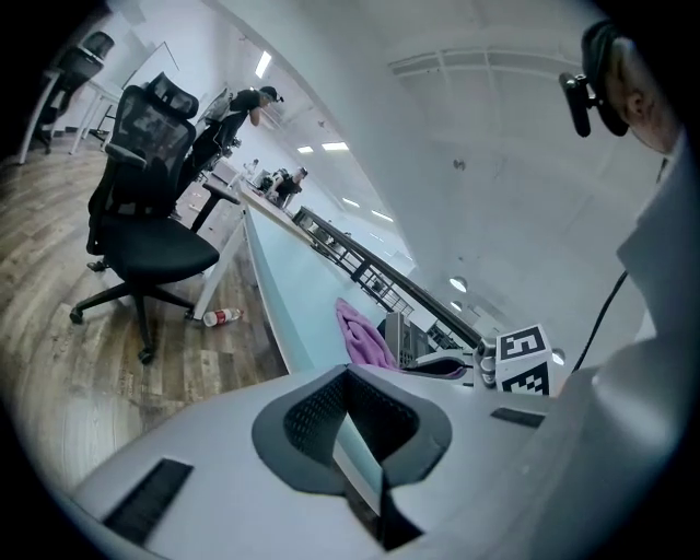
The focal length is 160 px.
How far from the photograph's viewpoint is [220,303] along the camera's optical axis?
1.075 meters

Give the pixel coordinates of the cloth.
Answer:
[361,338]

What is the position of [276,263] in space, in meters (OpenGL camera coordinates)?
(-0.168, 0.038, -0.362)

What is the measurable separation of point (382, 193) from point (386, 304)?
2761 mm

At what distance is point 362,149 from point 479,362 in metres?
2.861

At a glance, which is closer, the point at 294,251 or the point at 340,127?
the point at 294,251

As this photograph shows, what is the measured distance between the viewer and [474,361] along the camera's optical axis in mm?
179

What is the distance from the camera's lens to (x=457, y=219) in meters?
3.148

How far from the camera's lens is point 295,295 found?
30.2 cm

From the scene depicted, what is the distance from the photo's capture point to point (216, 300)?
106.0cm

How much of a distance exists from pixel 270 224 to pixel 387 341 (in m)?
0.700

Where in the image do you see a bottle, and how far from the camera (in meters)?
(221, 318), 0.889 meters

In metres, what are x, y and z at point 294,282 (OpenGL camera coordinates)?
(-0.120, -0.007, -0.355)

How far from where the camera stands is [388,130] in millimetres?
2034

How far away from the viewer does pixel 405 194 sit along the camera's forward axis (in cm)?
322.5

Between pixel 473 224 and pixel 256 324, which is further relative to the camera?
pixel 473 224

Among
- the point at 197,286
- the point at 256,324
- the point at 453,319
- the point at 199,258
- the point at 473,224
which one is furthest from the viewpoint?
the point at 473,224

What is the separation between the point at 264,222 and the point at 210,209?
37.9 cm

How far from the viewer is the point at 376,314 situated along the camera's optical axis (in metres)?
0.770
